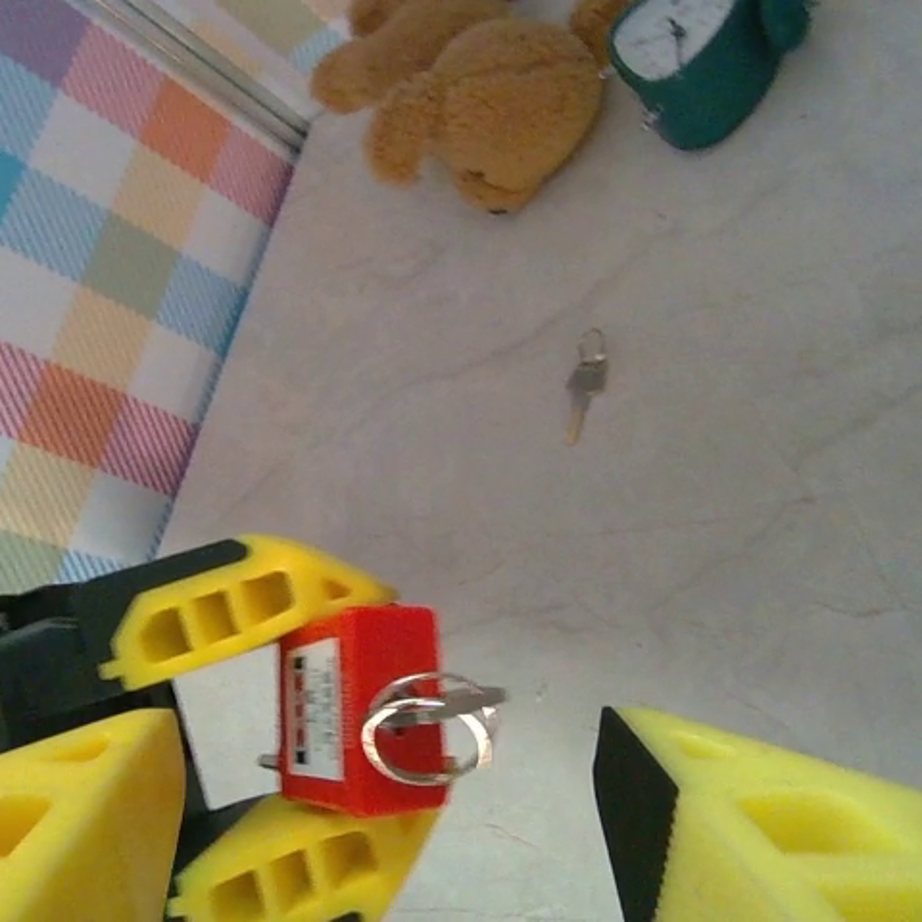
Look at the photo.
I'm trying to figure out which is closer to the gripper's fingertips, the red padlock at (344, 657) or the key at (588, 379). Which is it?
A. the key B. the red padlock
B
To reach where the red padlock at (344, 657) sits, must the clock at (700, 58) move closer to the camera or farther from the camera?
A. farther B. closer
B
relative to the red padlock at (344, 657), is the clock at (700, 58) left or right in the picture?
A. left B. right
B
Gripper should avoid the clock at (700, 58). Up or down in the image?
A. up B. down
B
